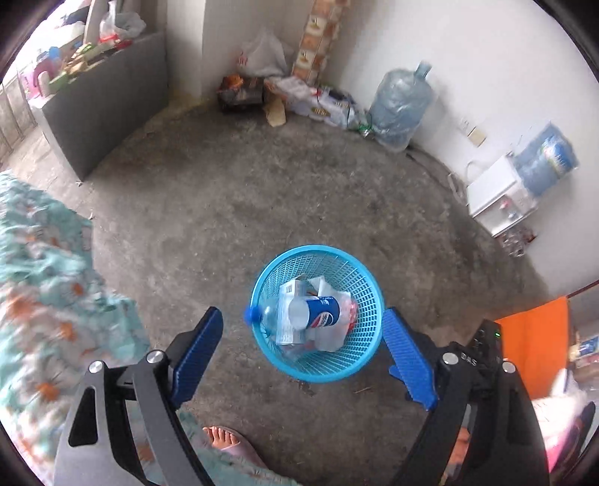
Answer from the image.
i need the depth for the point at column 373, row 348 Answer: It's roughly 0.401 m from the lens.
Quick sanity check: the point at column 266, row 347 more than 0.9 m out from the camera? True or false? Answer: False.
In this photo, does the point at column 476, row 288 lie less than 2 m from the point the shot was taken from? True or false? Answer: True.
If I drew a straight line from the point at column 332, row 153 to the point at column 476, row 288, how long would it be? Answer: Just about 0.897 m.
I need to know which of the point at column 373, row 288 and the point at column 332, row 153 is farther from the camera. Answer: The point at column 332, row 153 is further.
